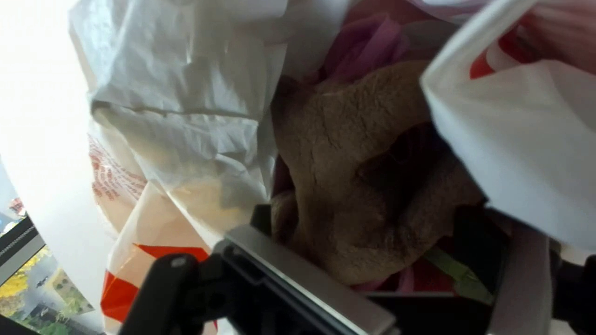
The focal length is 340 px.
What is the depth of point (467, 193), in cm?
14.6
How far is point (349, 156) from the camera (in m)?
0.14
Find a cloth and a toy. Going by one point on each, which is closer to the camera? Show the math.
Cloth: pixel (368, 49), depth ~ 16.7 cm
Toy: pixel (335, 153), depth ~ 14.3 cm
Compare the depths: 14.3 < 16.7
Closer: toy
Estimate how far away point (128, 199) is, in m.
0.26
